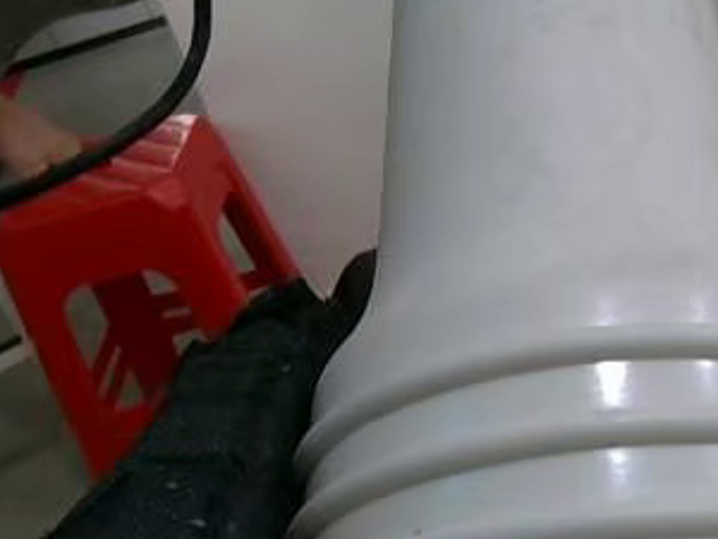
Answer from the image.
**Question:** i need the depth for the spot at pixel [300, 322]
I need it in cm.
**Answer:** The camera is 8.5 cm from the spot at pixel [300, 322].

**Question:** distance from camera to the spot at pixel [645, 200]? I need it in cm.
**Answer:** Close to 6.7 cm.

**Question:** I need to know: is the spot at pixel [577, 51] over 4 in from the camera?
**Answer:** No

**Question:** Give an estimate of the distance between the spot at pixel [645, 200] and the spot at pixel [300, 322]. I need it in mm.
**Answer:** Estimated: 32 mm.

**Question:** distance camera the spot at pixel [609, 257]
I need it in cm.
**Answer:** 6.5 cm.

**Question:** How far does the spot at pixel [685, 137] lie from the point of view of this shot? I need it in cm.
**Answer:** About 7.0 cm.

